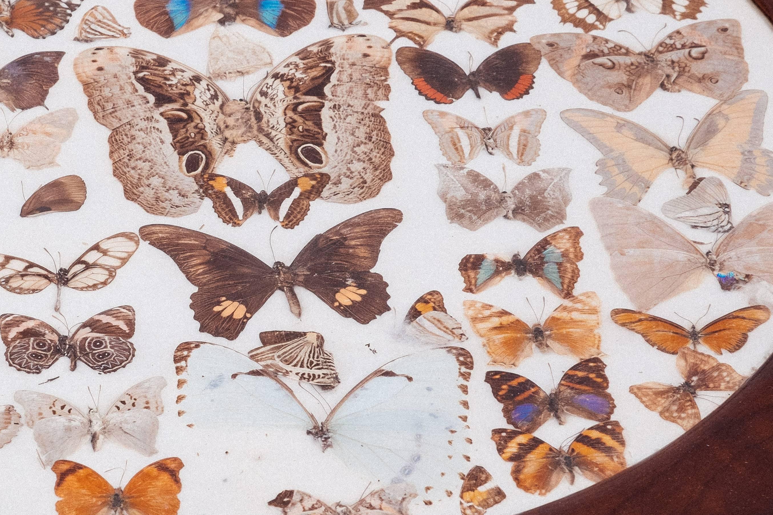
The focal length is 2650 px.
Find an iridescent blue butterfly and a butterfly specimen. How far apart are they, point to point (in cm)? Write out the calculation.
Iridescent blue butterfly: pixel (220, 0), depth ≈ 119.0 cm
Butterfly specimen: pixel (215, 122), depth ≈ 113.4 cm
Gap across the image ≈ 5.9 cm
Depth gap = 119.0 - 113.4 = 5.6 cm
Distance = sqrt(gap across the image^2 + depth gap^2) = sqrt(5.9^2 + 5.6^2) = 8.1 cm
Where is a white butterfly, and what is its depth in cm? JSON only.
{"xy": [352, 424], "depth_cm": 99.3}
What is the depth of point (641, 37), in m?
1.167
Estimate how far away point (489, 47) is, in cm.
116.5
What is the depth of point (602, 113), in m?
1.127
